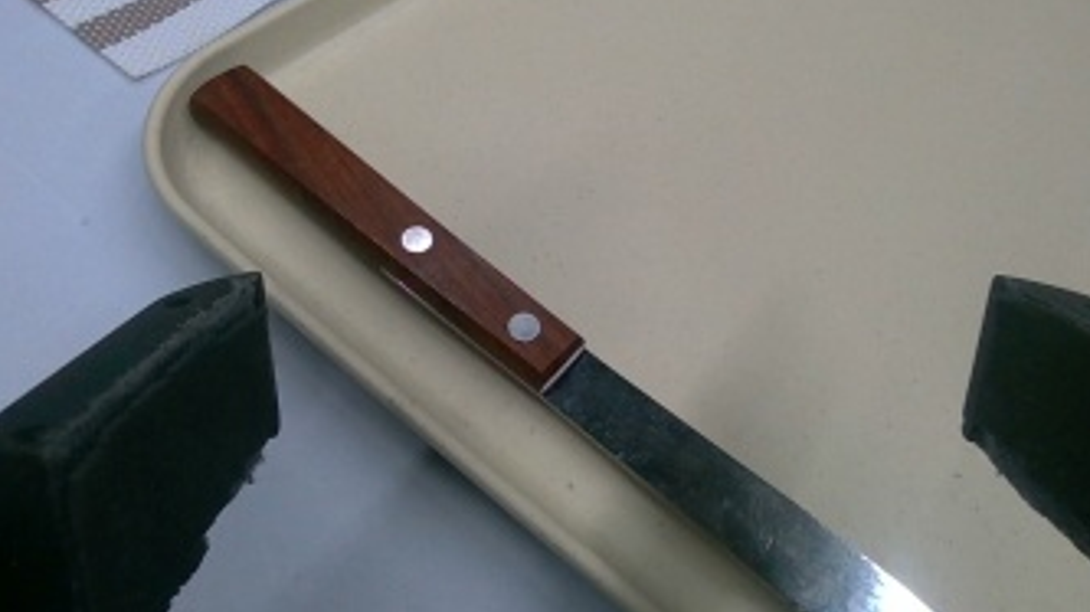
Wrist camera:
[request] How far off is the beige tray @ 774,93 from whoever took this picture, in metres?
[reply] 0.192 metres
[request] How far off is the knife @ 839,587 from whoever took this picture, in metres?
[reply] 0.118 metres
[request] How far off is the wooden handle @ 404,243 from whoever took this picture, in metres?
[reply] 0.137 metres
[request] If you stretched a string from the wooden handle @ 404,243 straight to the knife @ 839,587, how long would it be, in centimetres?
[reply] 9.8 centimetres
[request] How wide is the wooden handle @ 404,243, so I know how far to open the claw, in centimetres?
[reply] 1.4 centimetres
